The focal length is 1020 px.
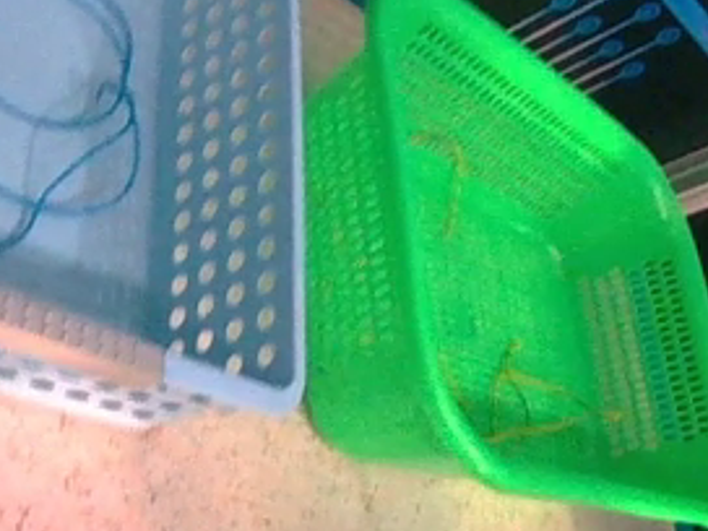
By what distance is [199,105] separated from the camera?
1.471 ft

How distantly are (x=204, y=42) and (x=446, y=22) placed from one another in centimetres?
14.4

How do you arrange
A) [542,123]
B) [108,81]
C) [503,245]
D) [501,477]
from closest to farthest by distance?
[501,477]
[108,81]
[542,123]
[503,245]

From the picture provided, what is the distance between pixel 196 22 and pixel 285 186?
0.395 feet

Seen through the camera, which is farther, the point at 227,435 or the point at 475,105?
the point at 475,105

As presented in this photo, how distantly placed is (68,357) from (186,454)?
0.458ft

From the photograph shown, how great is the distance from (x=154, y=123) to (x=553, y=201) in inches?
13.91

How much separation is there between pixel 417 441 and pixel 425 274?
74 mm

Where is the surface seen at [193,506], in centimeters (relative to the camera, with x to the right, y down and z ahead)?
(-6.5, 9.8, 41.1)

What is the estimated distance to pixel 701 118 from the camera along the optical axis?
2.854 ft

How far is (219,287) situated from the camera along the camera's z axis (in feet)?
1.30

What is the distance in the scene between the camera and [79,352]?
286mm

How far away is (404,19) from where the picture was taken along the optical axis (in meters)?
0.50

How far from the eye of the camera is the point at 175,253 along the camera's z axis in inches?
16.62

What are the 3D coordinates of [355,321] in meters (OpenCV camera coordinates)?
(0.001, 0.025, 0.456)

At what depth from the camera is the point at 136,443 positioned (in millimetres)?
399

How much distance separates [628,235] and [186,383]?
49.9cm

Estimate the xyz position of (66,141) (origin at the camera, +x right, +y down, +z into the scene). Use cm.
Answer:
(-11.8, -5.1, 41.9)

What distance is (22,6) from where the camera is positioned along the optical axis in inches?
16.73

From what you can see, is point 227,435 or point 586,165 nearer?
point 227,435

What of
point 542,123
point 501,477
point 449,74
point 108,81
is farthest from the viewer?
point 542,123

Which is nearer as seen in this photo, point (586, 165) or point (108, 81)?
point (108, 81)

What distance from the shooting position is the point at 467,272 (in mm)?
646
